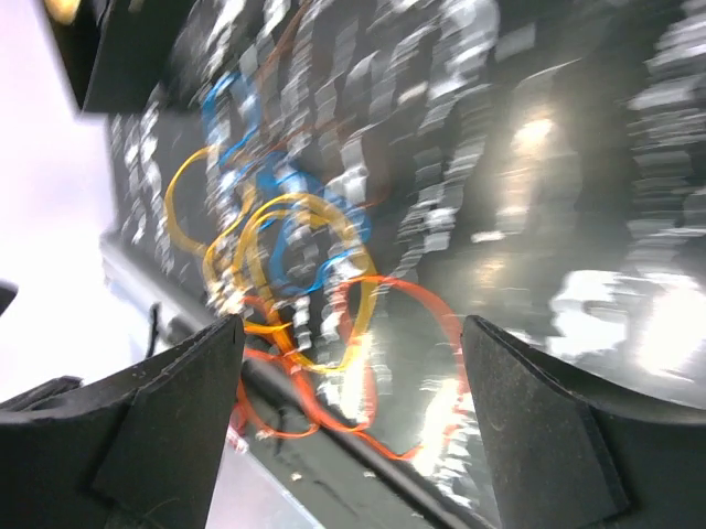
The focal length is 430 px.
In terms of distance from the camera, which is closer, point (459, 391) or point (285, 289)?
point (459, 391)

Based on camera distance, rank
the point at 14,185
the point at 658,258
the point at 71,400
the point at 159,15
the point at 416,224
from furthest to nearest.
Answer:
the point at 14,185, the point at 159,15, the point at 416,224, the point at 658,258, the point at 71,400

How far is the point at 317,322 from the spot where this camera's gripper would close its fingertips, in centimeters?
20.8

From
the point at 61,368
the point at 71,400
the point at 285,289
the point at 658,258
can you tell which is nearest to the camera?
the point at 71,400

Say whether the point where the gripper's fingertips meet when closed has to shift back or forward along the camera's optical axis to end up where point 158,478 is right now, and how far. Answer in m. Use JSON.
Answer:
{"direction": "back", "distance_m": 0.064}

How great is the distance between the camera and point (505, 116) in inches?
8.30

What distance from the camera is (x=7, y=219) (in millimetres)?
526

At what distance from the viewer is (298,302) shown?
361 millimetres

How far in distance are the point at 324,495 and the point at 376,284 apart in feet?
0.800

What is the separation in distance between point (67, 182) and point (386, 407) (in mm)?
509

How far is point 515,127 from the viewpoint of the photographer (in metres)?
0.209

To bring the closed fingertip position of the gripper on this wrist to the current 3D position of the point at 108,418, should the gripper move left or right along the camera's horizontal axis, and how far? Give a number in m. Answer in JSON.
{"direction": "left", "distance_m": 0.038}

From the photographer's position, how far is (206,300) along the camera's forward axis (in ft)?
1.524

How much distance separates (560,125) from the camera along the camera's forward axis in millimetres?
196

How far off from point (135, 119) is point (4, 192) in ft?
0.681

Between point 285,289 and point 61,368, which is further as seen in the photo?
point 61,368

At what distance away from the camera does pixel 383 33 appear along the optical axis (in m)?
0.240

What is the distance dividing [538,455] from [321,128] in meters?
0.249

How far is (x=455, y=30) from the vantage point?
214 millimetres

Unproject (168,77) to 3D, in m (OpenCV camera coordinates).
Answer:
(-0.172, -0.174, 0.389)

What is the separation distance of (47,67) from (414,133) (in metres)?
0.481

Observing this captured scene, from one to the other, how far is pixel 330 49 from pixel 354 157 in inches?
2.65

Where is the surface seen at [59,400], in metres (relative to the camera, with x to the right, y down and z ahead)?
(-0.054, 0.024, 0.077)

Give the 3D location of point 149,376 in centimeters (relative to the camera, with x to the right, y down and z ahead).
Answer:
(-4.4, 2.3, 9.1)

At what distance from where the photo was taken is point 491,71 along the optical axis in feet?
0.686

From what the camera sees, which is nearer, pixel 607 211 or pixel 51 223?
pixel 607 211

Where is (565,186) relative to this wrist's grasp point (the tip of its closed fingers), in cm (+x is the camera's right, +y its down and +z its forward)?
(10.0, -5.8, 5.3)
